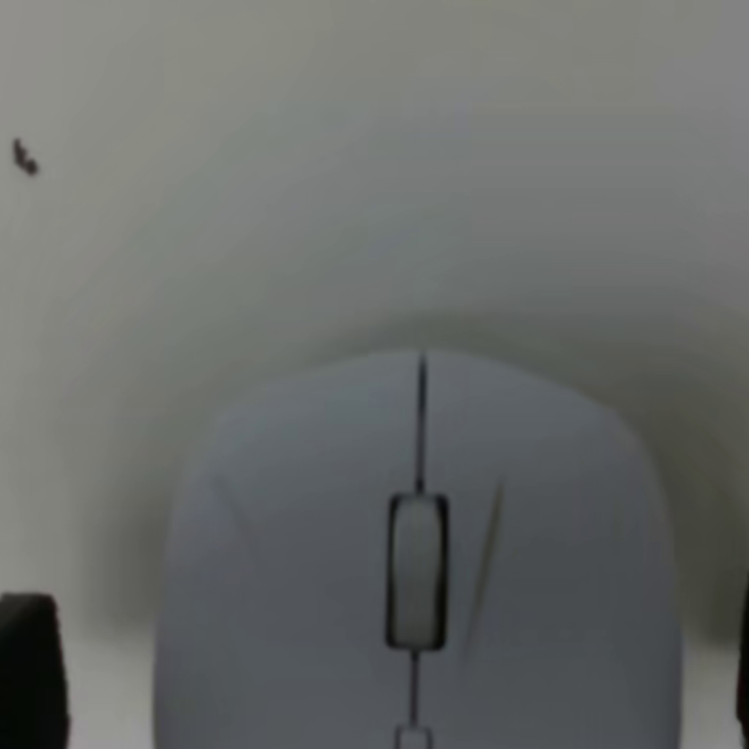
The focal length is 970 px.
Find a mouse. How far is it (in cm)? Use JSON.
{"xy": [419, 572], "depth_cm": 10.7}
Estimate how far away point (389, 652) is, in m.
0.106
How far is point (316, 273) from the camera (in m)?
0.117
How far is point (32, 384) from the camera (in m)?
0.122
